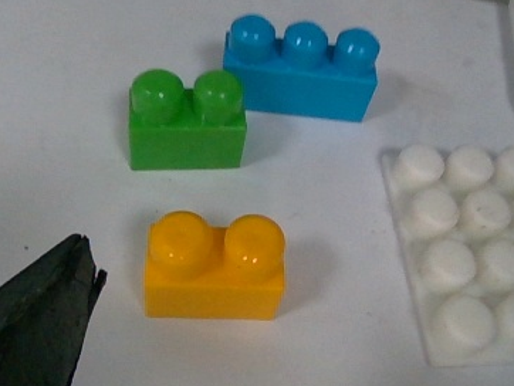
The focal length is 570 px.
Q1. how far in front of the tool tip is the yellow block at (213,266), along the approach
Use centimetres. A rough figure will do. Spell it out.
A1. eleven centimetres

Q2. Should you shift left or right to be lined up with the yellow block at (213,266)?
A2. left

Q3. Up or down in the image to point at the yellow block at (213,266)?
A3. down

